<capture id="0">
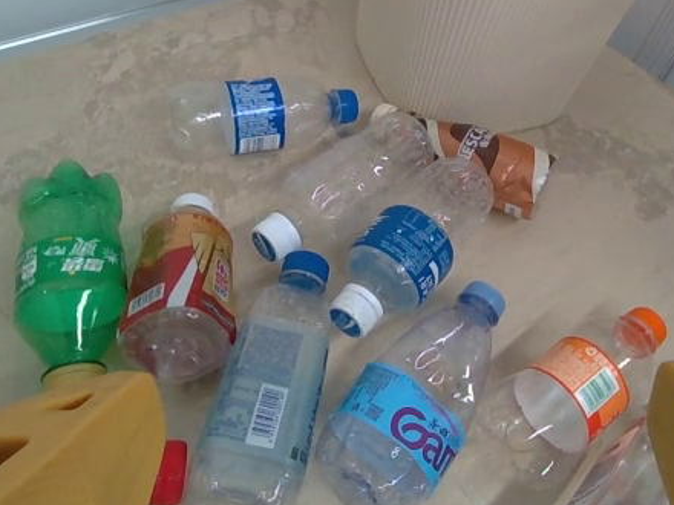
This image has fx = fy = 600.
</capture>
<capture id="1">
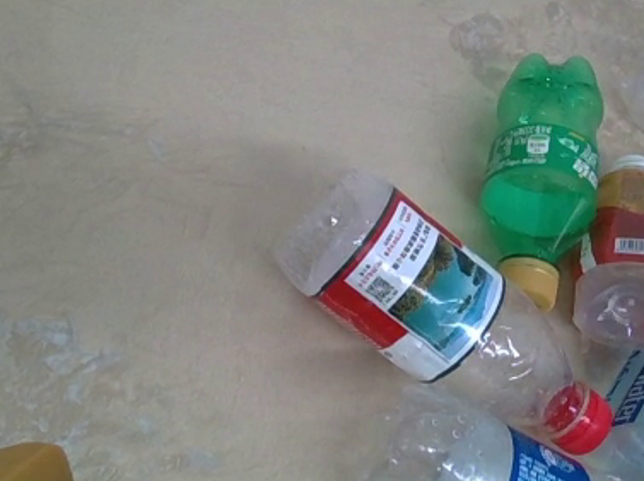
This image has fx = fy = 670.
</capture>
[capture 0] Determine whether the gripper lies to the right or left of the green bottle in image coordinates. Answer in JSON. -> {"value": "right"}
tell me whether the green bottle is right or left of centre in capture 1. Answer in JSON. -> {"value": "right"}
